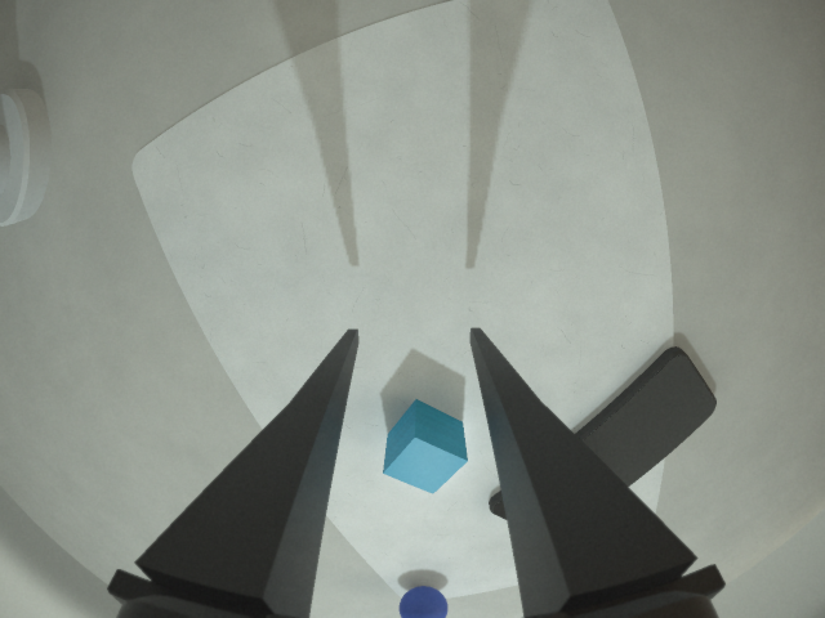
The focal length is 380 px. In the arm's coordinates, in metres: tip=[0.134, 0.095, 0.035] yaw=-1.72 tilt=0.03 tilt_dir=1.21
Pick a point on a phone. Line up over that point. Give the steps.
Phone: at (646, 419)
Going straight down, the gripper lands at: (415, 312)
Error right in the picture: about 0.135 m
Error up in the picture: about -0.065 m
Picture right, in the arm's axes = (cos(yaw), sin(yaw)) = (cos(-1.72), sin(-1.72)) = (-0.149, -0.989)
Picture up, in the arm's axes = (-sin(yaw), cos(yaw)) = (0.989, -0.149)
Move = error right * picture right + error up * picture up = 0.135 * (-0.149, -0.989) + (-0.065) * (0.989, -0.149) = (-0.084, -0.124) m
New position = tip + move = (0.134, 0.095) + (-0.084, -0.124) = (0.050, -0.029) m
Distance to move = sqrt((-0.084)^2 + (-0.124)^2) = 0.150 m
Lined up to begin with (within 0.02 m)? 0.150 >= 0.02, so no
